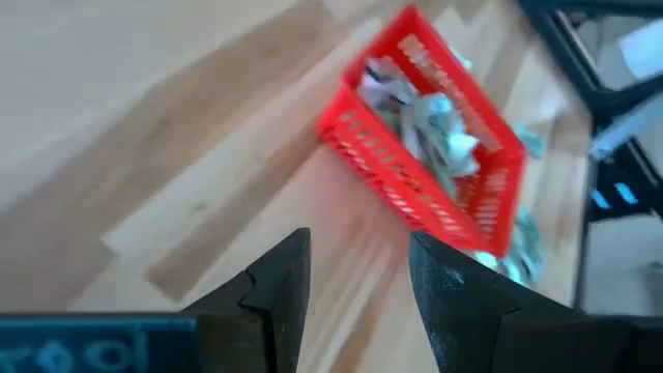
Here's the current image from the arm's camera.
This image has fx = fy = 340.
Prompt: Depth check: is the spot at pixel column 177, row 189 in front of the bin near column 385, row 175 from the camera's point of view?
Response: yes

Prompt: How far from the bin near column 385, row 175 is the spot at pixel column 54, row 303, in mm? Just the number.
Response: 175

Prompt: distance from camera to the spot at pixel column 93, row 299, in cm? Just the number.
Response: 13.8

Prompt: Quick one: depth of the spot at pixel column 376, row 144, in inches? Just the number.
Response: 7.8

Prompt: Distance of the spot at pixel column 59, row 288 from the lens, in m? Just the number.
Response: 0.133

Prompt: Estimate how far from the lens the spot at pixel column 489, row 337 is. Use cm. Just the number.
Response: 6.4

